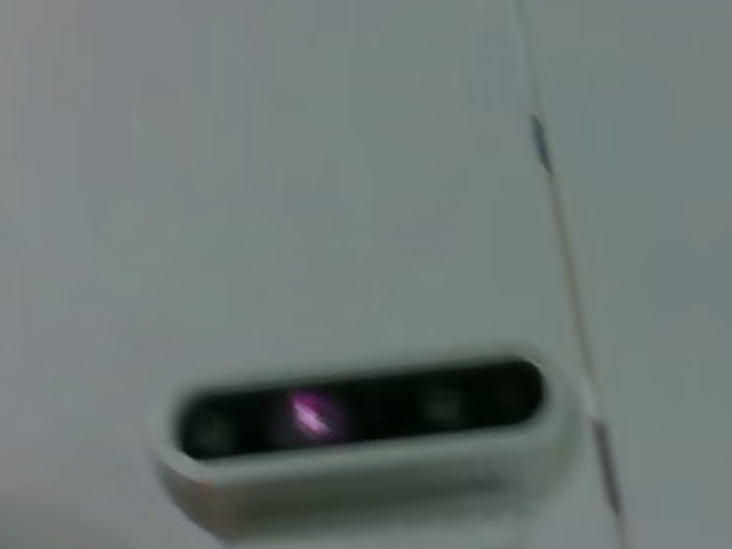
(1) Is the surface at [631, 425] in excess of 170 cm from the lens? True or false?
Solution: false
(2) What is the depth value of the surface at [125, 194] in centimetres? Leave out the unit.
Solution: 70.3
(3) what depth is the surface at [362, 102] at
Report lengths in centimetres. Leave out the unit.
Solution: 69.3
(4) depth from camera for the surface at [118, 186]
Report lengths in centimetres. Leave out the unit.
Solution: 70.2
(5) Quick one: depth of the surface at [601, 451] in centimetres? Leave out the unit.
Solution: 71.1
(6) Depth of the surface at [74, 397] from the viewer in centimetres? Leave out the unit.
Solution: 71.7
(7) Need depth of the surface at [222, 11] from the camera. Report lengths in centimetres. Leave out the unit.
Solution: 69.0
